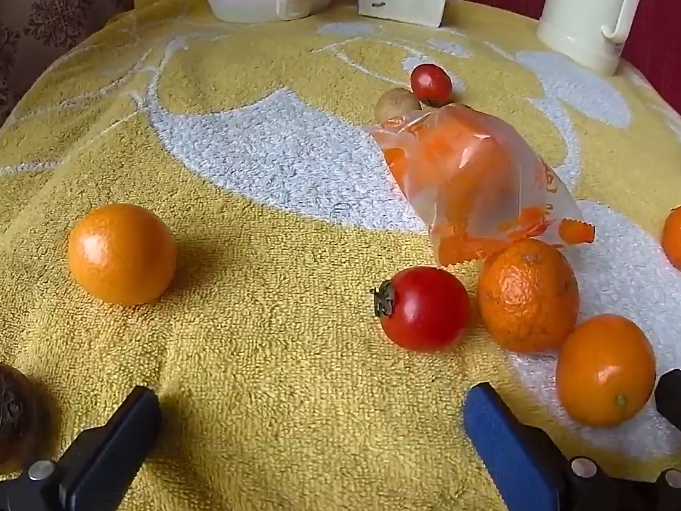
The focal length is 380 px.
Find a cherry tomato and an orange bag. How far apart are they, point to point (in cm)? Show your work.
Cherry tomato: pixel (423, 306), depth ≈ 11.1 cm
Orange bag: pixel (467, 173), depth ≈ 11.9 cm
Offset across the image ≈ 4.9 cm
Depth offset = 11.9 - 11.1 = 0.8 cm
Total distance = √(offset across the image² + depth offset²) = √(4.9² + 0.8²) = 5.0 cm
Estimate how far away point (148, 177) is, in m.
0.182
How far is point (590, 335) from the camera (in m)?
0.094
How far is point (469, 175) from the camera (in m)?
0.118
